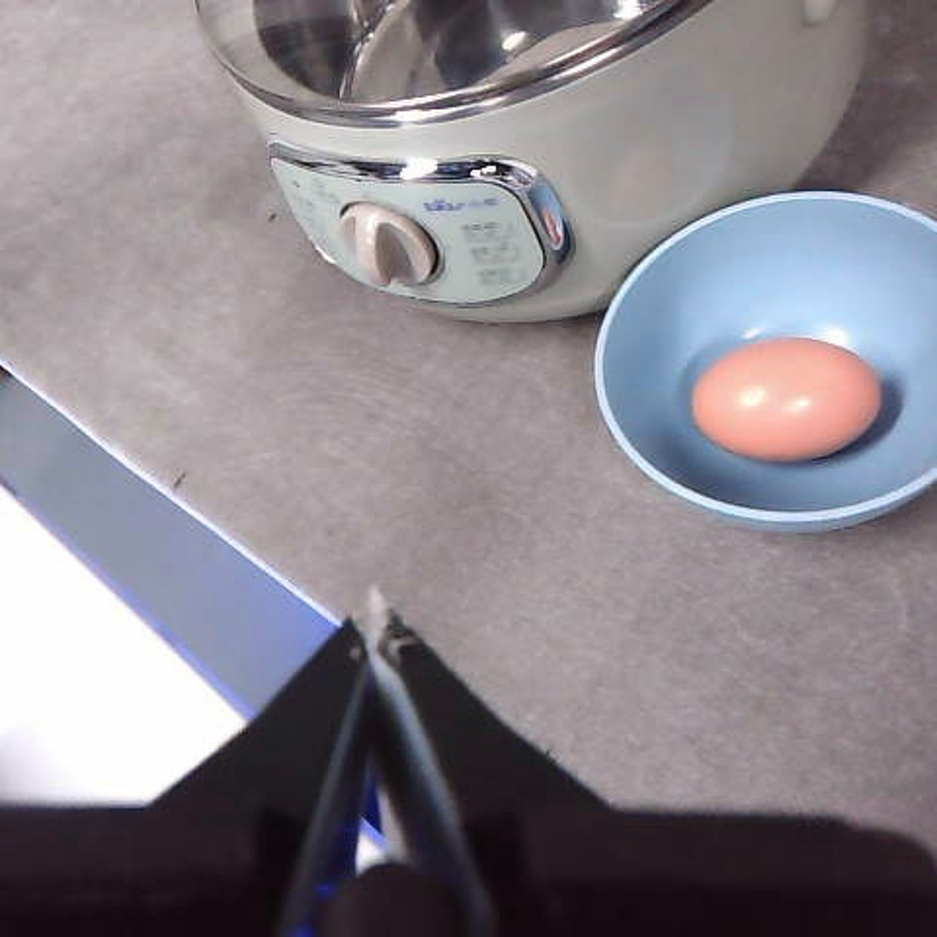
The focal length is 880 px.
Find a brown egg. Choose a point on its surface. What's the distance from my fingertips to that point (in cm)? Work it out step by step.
Where the fingertips would meet: pixel (374, 635), depth ~ 13.4 cm
Brown egg: pixel (787, 401), depth ~ 29.4 cm
Ahead = object depth - fingertip depth = 29.4 - 13.4 = 16.0 cm
Right of the fingertips ~ 13.7 cm
Down from the fingertips ~ -4.7 cm
Straight-line distance = sqrt(ahead**2 + right**2 + down**2) = sqrt(16.0**2 + 13.7**2 + (-4.7)**2) = 21.6 cm
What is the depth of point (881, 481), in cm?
29.2
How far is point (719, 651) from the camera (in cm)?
30.3
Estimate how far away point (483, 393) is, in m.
0.383
